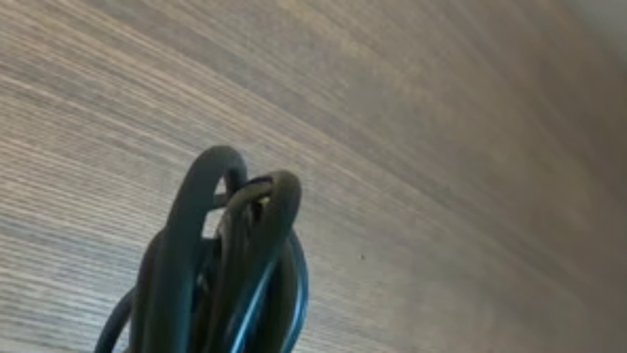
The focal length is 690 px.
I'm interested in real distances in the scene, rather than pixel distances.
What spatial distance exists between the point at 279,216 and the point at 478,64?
461 millimetres

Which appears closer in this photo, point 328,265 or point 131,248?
point 131,248

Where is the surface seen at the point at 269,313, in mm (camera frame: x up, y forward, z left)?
(-17, 86, 6)

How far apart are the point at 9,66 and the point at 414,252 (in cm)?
28.0

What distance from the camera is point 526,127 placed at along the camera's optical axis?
580 millimetres

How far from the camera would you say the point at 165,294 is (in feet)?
0.248

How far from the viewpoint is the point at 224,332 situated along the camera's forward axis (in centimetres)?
8.1

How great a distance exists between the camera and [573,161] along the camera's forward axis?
2.117 ft

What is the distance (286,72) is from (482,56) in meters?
0.217

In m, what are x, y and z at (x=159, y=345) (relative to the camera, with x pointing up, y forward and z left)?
(-0.019, 0.073, 0.017)

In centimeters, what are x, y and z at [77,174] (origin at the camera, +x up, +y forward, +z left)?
(0.1, 26.1, 9.4)

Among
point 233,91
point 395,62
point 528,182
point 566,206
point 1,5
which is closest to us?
point 1,5

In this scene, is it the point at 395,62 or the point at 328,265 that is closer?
the point at 328,265

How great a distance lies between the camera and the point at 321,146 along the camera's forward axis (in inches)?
15.01

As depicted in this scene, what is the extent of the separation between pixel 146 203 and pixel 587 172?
0.492m

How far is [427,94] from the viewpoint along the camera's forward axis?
18.52 inches

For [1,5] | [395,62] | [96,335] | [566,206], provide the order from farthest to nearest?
[566,206]
[395,62]
[96,335]
[1,5]

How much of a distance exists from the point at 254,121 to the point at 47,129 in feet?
0.381

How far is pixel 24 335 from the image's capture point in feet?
0.780

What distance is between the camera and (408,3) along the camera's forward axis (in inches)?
18.13

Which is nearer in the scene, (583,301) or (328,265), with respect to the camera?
(328,265)

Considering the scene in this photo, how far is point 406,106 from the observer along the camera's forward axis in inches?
17.69

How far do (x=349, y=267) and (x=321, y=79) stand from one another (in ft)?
0.345
